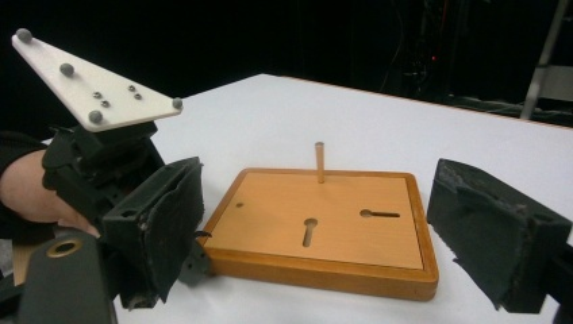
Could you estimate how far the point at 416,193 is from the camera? 24.8 centimetres
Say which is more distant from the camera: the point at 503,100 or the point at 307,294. the point at 503,100
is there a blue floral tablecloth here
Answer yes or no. no
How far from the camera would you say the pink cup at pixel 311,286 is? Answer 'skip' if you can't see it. skip
